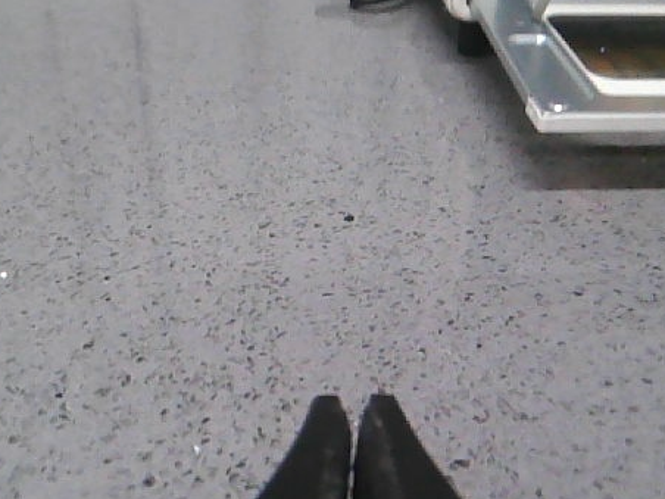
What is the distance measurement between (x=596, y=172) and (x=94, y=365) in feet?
0.681

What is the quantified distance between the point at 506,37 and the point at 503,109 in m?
0.037

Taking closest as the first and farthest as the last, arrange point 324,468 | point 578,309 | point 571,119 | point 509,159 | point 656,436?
point 324,468 → point 656,436 → point 578,309 → point 571,119 → point 509,159

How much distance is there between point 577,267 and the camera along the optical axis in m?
0.240

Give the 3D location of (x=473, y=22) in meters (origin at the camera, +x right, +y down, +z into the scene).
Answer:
(0.077, -0.124, 0.395)

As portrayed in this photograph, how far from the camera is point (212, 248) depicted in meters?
0.250

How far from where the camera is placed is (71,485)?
0.552 ft

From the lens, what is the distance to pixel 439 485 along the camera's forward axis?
3.34 inches

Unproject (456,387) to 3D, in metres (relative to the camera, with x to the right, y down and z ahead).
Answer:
(0.033, 0.037, 0.193)

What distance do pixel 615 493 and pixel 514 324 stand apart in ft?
0.201

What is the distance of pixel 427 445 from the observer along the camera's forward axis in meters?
0.177

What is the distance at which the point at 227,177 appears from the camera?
0.960ft

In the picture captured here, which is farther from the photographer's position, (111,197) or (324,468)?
(111,197)

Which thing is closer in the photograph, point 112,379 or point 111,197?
point 112,379

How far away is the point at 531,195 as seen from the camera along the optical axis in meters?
0.281

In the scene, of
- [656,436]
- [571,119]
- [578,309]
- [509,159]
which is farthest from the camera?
[509,159]

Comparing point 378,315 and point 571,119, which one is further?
point 571,119

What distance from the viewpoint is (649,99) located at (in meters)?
0.273

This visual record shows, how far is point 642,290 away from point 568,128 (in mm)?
68

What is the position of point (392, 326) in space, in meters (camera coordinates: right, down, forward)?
(0.018, 0.023, 0.214)

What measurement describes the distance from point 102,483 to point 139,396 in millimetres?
27

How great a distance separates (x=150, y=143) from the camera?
0.318 meters

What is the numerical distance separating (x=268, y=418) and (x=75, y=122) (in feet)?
0.683
